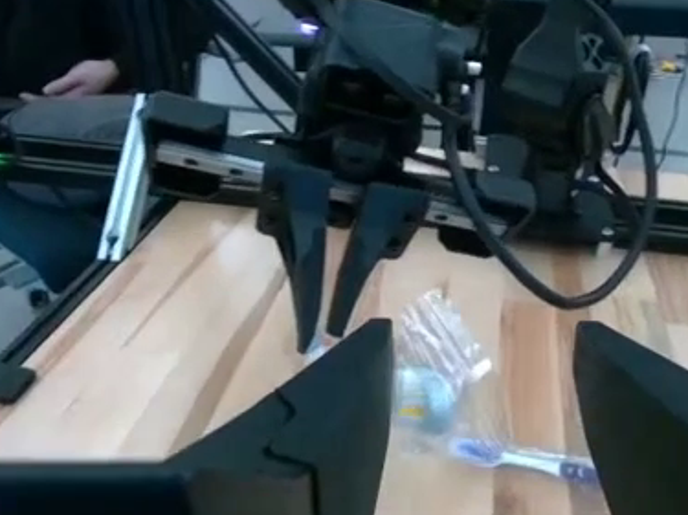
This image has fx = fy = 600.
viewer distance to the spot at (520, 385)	40.0 cm
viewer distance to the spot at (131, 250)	54.9 cm
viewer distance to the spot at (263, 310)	47.4 cm
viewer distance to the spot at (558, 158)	50.7 cm
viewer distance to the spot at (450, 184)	28.5 cm
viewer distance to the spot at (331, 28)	25.6 cm
